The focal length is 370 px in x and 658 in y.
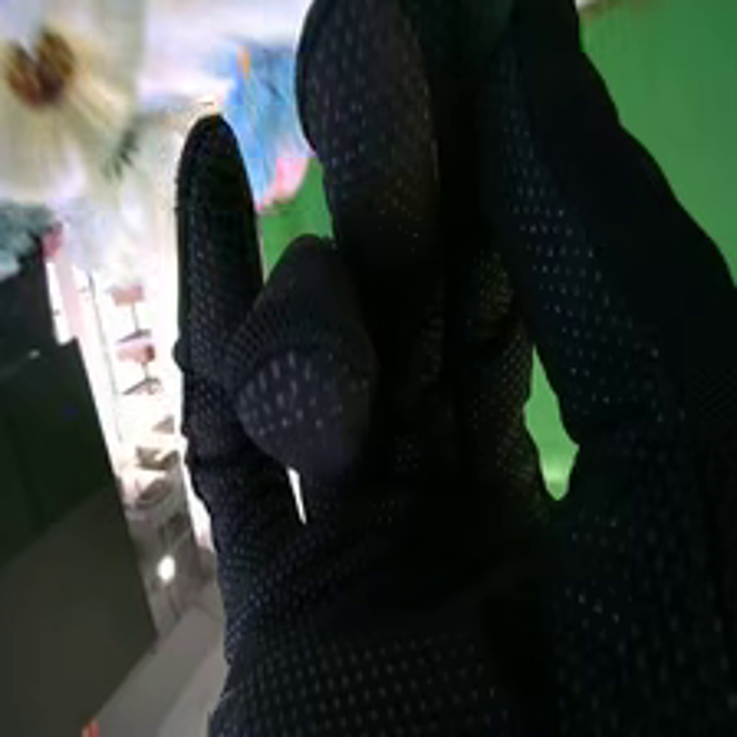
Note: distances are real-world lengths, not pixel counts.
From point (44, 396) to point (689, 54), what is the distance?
3.430 ft

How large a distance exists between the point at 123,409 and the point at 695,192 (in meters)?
6.312

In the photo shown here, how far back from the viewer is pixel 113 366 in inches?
202.21

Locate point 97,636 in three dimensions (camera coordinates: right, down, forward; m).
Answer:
(-0.489, 0.271, 0.654)

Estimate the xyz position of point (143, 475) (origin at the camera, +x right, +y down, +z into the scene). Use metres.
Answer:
(-3.507, 0.949, 5.650)

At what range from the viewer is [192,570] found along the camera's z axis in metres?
4.228

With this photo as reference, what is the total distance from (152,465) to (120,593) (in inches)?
232.26

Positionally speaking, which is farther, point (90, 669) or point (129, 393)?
point (129, 393)

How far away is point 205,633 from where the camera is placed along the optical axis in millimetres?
3595

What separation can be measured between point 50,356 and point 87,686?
0.326 metres

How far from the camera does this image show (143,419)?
544.8 centimetres

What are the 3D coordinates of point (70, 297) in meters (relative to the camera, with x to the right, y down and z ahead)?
(-4.497, -0.567, 5.492)

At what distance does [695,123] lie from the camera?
540 millimetres

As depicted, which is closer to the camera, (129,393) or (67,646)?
(67,646)

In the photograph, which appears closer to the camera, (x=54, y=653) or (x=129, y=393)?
(x=54, y=653)

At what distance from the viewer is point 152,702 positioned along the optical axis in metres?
3.266

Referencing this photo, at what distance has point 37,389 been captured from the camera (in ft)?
1.994

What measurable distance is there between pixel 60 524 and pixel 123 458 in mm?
5865

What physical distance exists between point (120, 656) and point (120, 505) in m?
0.155

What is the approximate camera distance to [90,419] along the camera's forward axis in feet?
2.173

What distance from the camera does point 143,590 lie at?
718 millimetres
